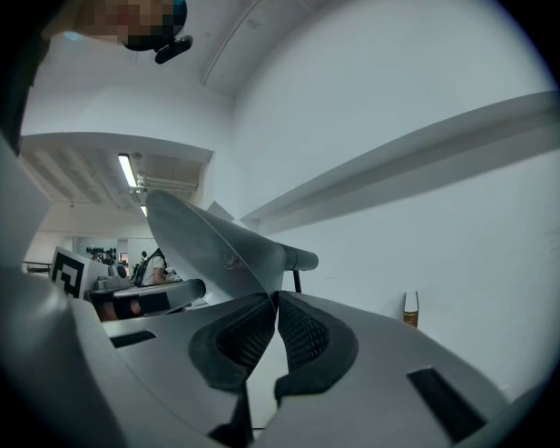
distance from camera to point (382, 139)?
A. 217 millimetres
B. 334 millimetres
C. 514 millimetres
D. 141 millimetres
B. 334 millimetres
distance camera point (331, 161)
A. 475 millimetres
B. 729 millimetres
A. 475 millimetres
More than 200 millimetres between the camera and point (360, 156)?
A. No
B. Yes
B. Yes
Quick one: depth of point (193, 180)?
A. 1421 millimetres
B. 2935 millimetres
B. 2935 millimetres
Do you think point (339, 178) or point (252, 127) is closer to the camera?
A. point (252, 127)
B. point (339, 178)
B. point (339, 178)
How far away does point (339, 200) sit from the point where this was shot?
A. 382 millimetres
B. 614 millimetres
B. 614 millimetres
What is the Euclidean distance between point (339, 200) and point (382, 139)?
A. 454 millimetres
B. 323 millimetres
B. 323 millimetres
